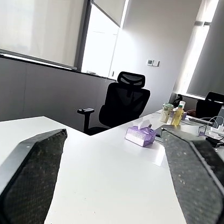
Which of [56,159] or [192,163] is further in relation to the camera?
[56,159]

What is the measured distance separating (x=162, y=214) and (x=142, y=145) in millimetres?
354

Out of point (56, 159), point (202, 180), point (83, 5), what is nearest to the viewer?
point (202, 180)

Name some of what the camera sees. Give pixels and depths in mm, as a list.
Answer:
- purple tissue box [139, 135]: 692 mm

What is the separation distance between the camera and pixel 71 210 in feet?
0.968

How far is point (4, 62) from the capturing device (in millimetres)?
1115

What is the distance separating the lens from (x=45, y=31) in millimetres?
1473

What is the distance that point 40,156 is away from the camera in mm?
70

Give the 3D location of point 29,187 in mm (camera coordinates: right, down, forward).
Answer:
(-32, 29, 61)

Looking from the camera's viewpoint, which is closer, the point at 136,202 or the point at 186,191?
the point at 186,191

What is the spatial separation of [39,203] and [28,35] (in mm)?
1581

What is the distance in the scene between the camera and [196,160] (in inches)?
2.48

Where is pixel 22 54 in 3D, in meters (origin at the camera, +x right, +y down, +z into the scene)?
(-0.721, -0.460, 1.353)

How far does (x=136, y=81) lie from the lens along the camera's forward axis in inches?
70.55

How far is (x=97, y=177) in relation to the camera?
41.2 centimetres

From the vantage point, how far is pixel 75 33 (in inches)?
70.24

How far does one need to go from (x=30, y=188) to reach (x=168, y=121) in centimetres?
129.3

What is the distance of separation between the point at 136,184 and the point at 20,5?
57.68 inches
